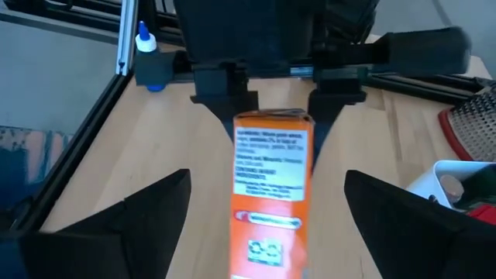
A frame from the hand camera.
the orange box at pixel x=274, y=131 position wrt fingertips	right by 0.004 metres, up by 0.014 metres, forward by 0.025 metres
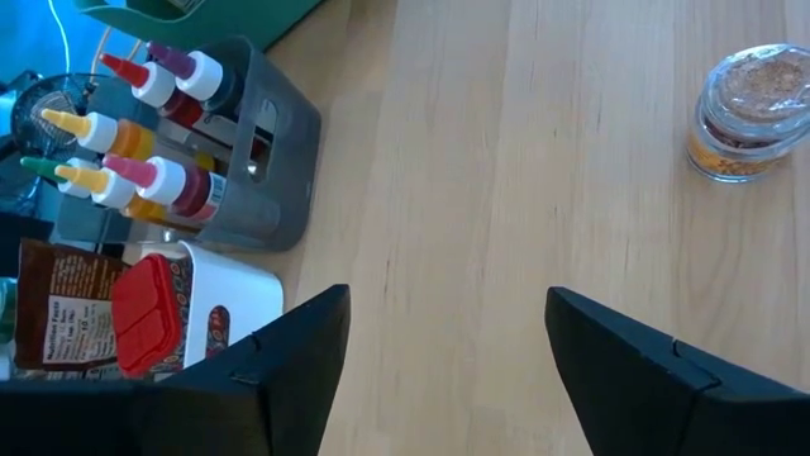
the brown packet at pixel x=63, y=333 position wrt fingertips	left by 0.219 metres, down by 0.086 metres, forward by 0.112 metres
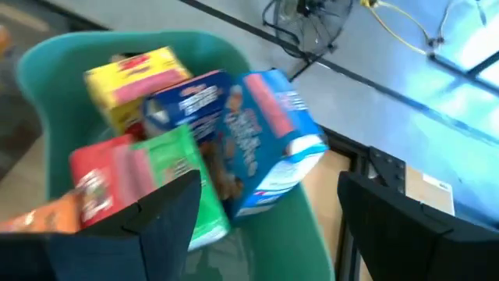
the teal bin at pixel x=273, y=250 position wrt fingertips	right by 0.013 metres, down by 0.127 metres, forward by 0.092 metres
